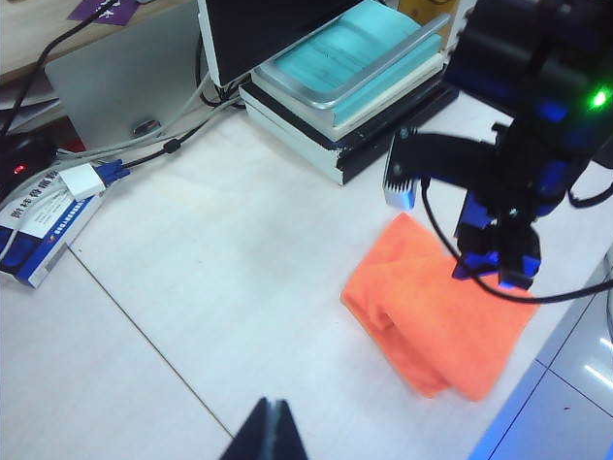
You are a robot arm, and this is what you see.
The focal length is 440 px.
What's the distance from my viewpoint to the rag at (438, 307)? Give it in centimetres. 51.9
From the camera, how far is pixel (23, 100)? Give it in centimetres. 57.6
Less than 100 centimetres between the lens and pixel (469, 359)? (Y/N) Y
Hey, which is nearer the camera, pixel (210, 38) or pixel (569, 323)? pixel (210, 38)
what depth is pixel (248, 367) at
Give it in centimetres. 47.9
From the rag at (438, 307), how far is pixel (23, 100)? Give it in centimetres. 58.4
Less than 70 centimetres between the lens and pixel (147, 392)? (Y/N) Y
